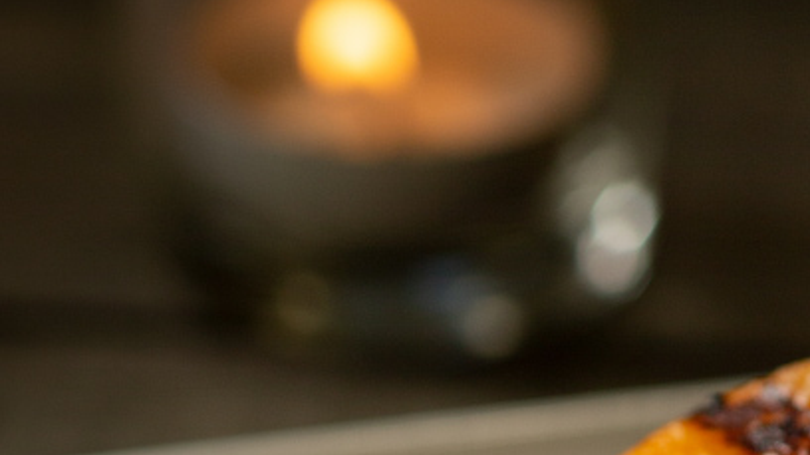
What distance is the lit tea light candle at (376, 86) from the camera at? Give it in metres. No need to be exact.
The depth is 0.30m.
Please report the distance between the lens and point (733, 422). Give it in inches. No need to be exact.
Around 9in.
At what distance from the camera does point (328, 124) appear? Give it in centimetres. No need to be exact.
Roughly 30cm.
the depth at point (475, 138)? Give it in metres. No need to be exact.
Close to 0.30m.
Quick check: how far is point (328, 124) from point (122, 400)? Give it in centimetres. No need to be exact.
Straight line: 4cm.
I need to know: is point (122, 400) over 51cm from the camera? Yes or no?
No
